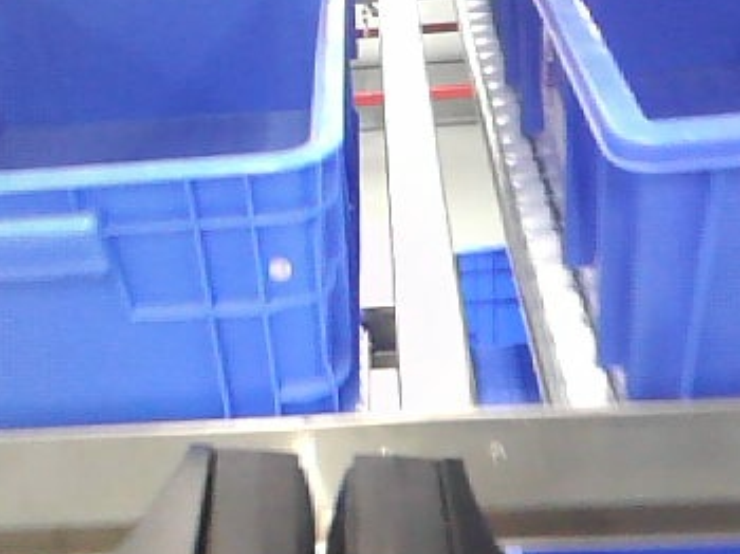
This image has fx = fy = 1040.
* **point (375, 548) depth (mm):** 98
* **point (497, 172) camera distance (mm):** 797
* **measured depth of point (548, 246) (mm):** 699
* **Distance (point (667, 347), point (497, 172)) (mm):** 309
